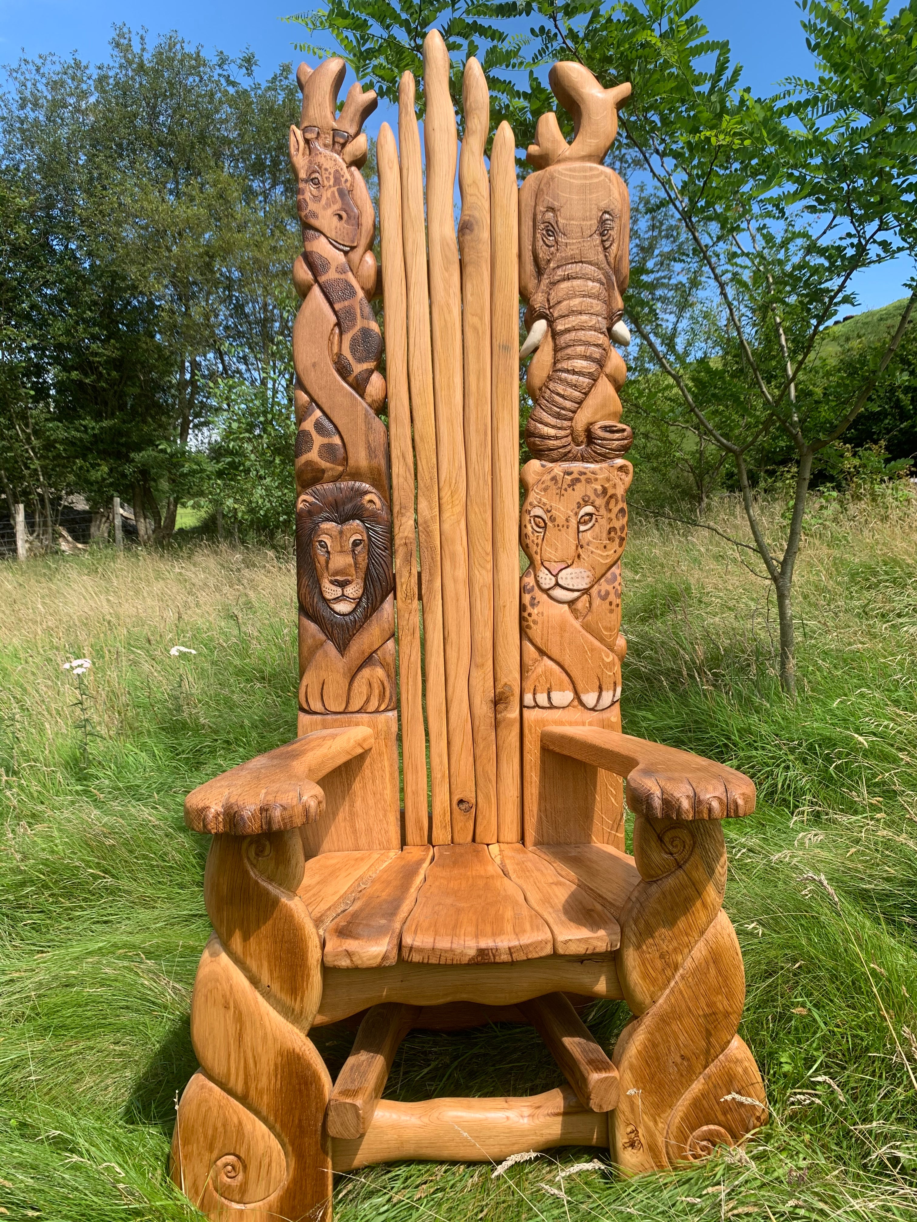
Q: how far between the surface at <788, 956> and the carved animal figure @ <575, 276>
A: 4.0 feet
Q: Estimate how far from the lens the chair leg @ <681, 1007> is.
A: 3.6 feet
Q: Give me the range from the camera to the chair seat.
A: 3.8 feet
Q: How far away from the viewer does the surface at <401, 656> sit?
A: 4.8 feet
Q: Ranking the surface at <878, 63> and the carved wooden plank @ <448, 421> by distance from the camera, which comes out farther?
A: The surface at <878, 63>
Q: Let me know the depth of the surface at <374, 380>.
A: 4.7 feet
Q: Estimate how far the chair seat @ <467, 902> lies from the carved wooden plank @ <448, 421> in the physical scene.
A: 2.6 feet
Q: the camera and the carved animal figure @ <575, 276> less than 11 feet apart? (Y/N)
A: Y
